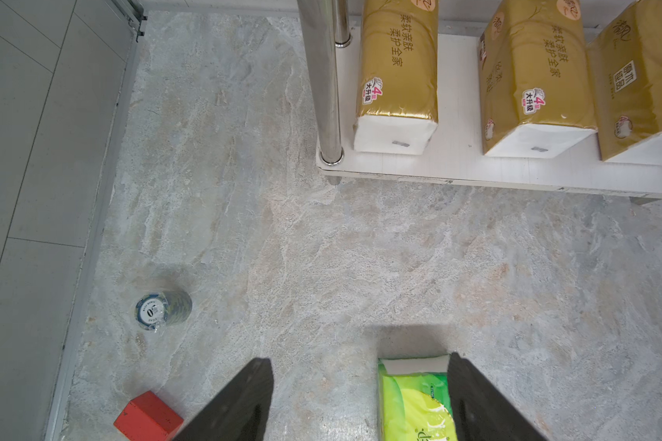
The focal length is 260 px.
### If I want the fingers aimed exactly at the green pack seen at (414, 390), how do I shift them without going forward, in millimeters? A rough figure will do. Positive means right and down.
54, 180

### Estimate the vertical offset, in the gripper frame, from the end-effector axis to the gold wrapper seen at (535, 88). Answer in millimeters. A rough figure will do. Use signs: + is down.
-80

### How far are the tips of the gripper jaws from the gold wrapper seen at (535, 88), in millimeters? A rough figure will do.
291

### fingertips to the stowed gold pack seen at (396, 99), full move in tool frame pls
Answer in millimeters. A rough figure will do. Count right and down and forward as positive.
33, -72, 207

